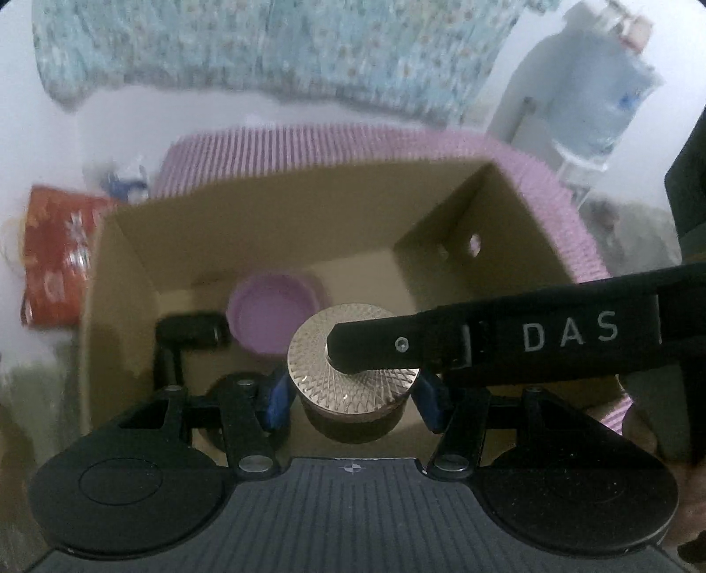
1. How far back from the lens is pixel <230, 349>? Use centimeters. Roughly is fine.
Depth: 24 cm.
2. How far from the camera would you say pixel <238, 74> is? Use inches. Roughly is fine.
25 in.
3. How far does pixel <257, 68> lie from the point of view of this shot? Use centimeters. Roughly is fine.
63 cm from the camera.
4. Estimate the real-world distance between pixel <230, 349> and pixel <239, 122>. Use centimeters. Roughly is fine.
Around 74 cm.
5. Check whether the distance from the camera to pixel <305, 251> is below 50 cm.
yes
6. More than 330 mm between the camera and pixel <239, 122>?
yes
